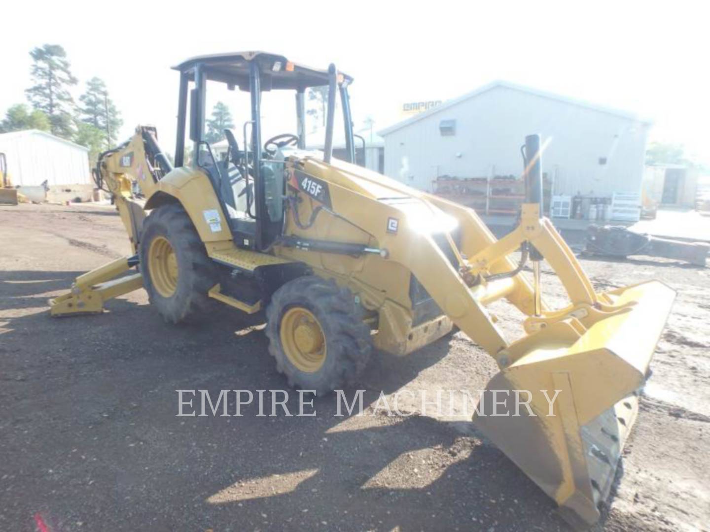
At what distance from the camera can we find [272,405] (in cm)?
375

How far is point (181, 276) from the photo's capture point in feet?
15.9

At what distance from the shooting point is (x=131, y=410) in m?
3.65

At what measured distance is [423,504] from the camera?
2.68m

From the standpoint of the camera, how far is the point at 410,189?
466 cm

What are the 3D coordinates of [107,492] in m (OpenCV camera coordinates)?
(-1.43, 1.31, 2.72)

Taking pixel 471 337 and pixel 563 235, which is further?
pixel 563 235

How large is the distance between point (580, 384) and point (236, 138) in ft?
12.9

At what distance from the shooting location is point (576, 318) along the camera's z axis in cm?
326

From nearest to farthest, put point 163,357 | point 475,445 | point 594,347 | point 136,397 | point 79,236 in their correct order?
point 594,347
point 475,445
point 136,397
point 163,357
point 79,236

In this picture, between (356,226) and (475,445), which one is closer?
(475,445)

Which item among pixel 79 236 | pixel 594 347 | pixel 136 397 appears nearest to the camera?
pixel 594 347

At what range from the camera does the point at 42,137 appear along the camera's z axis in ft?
90.8

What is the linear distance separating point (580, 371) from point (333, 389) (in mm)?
1819

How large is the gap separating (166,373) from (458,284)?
278 centimetres

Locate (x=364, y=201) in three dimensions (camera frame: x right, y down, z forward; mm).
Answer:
(79, -527, 3863)

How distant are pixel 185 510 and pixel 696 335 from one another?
5.67 m

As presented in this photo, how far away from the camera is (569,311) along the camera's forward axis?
3.43 meters

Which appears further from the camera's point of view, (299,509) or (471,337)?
(471,337)

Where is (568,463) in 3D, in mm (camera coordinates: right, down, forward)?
(1156, 1071, 2551)

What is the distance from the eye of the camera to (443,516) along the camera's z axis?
8.48ft

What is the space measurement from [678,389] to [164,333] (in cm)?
509

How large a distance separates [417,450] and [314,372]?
3.37ft
